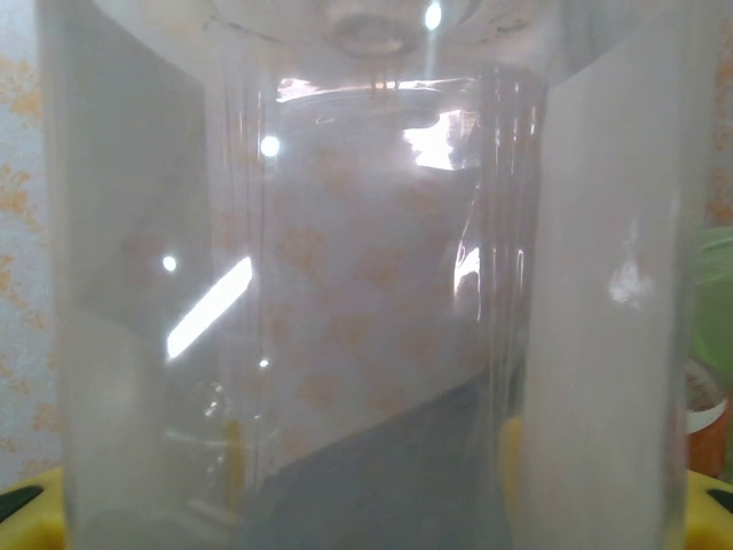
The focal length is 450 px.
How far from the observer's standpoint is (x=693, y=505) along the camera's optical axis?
60 millimetres

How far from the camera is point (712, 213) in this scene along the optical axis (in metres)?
0.40

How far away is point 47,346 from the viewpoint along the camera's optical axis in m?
0.49

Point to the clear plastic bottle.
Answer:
(367, 321)

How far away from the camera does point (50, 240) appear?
0.44 m

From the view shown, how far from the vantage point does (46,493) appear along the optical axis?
6.1 cm

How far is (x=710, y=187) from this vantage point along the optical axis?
38.7 centimetres

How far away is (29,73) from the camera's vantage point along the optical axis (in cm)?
37.7

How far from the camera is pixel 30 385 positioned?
0.51 metres

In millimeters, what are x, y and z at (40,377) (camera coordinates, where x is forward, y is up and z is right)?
(506, -121, -377)

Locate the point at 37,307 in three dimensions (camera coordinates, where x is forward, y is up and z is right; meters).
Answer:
(0.469, -0.038, -0.353)
